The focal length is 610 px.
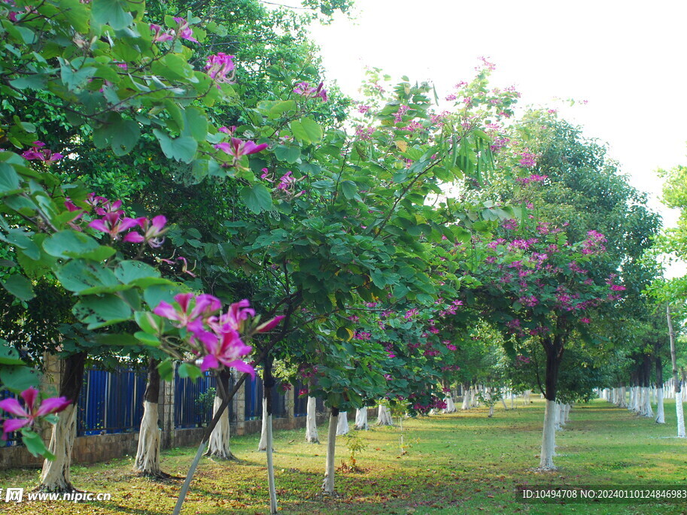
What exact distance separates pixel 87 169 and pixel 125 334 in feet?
15.3

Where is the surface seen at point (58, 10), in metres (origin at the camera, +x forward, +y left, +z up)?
(2.59, 1.22, 1.06)

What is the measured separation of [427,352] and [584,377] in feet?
26.2

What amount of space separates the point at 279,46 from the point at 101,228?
10353 millimetres

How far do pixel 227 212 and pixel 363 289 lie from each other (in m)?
1.83

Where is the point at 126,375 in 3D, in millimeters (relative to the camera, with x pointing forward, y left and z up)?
(15217, 5446, -2969)

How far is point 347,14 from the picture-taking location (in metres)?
13.2

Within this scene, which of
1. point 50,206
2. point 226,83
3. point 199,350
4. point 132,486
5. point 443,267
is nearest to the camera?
point 199,350

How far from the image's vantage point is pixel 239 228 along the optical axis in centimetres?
550

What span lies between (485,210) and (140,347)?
274 cm

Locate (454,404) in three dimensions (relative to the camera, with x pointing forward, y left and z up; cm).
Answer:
(4271, -776, -1034)

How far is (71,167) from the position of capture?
5.78 metres

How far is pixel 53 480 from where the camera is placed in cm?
920

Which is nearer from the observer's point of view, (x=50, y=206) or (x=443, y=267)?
(x=50, y=206)

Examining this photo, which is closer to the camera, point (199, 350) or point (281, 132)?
point (199, 350)

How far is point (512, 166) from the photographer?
8008 millimetres

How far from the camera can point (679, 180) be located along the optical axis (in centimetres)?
1204

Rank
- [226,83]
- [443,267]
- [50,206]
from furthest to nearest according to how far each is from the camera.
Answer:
[443,267]
[226,83]
[50,206]

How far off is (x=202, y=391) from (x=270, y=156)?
15757 millimetres

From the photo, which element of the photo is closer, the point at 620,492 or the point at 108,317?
the point at 108,317

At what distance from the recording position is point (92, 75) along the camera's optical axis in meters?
2.38

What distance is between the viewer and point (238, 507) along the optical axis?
9655 mm

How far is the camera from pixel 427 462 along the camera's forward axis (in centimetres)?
1570
